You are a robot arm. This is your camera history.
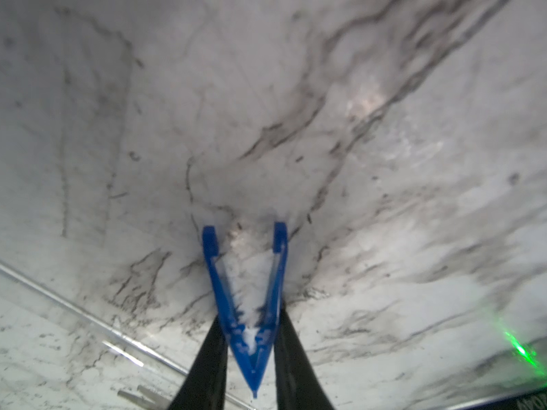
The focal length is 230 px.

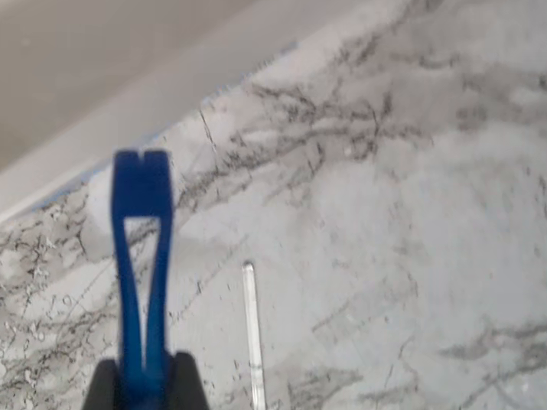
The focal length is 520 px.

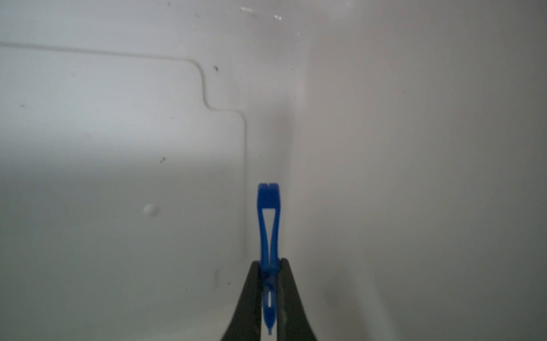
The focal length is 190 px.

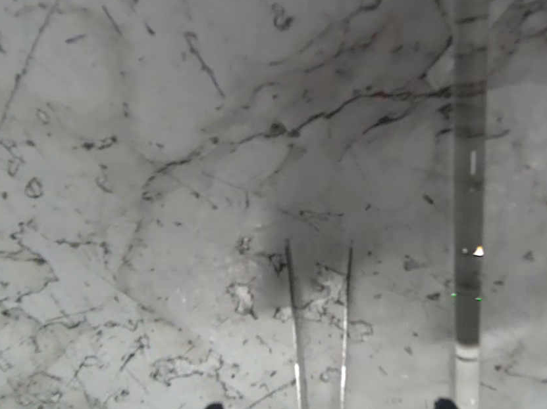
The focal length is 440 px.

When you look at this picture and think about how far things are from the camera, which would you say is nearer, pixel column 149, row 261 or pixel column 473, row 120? Pixel column 473, row 120 is closer.
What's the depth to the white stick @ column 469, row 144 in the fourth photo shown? The camera is 0.086m from the white stick @ column 469, row 144 in the fourth photo shown.
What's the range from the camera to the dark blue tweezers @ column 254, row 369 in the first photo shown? It's 0.098m away.
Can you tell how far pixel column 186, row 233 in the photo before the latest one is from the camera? It's 0.110m away.
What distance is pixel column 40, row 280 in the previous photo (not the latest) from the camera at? Close to 0.093m.
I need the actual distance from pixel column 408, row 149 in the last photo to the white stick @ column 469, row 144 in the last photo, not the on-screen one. Roughly 0.012m in a straight line.
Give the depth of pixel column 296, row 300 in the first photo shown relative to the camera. I'd say 0.091m.
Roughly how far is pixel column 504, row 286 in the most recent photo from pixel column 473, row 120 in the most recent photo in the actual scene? ~0.039m
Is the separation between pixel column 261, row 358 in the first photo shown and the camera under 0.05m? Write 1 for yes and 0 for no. 0
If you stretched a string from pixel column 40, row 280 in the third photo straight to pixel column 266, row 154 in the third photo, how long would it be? Around 0.125m.
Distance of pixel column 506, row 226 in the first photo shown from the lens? About 0.077m from the camera.
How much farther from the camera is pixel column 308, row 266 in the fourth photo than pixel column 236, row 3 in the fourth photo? Pixel column 308, row 266 in the fourth photo sits 0.022m further back.
